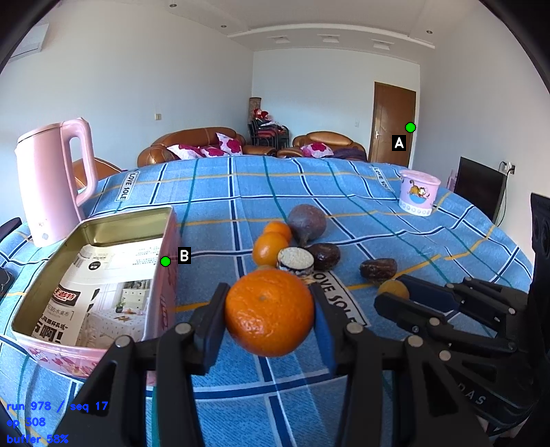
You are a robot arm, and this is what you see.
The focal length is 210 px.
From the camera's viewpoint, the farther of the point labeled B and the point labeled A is the point labeled A.
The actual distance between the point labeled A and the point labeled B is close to 468.9 centimeters.
